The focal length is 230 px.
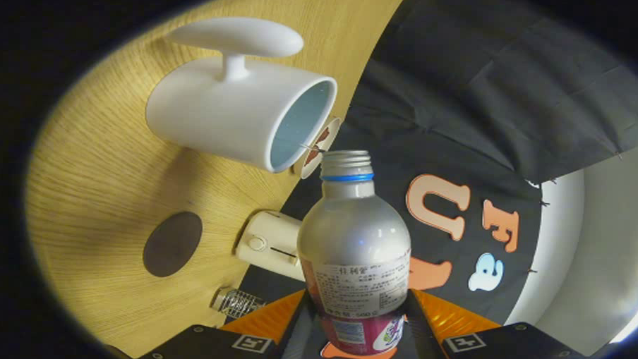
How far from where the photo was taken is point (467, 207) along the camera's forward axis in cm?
85.4

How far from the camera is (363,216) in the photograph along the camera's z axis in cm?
10.5

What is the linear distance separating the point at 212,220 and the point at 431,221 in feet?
2.713

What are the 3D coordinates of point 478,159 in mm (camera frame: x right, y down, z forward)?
(702, -133, 856)

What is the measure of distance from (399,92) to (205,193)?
0.724 metres

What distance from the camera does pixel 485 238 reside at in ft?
2.627

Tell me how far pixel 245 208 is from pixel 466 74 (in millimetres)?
731

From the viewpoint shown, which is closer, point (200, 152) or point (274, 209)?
point (200, 152)

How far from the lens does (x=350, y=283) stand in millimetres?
98

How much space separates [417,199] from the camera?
2.918 feet

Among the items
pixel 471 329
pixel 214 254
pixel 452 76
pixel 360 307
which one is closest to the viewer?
pixel 471 329

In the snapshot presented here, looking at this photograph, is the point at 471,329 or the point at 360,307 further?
the point at 360,307

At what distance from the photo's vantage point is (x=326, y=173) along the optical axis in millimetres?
115

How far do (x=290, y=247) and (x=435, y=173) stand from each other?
0.756 meters

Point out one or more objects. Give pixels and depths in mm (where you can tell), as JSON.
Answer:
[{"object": "dark round coaster", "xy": [172, 244], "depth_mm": 240}, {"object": "pale box", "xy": [269, 243], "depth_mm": 456}, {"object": "cup", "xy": [241, 118]}, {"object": "bottle", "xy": [353, 252], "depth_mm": 97}, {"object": "table", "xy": [100, 181]}]

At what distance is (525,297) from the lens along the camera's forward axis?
2.373ft

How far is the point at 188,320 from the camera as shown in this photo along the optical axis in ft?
1.105

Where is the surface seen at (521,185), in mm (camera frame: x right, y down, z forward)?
(996, -10, 832)
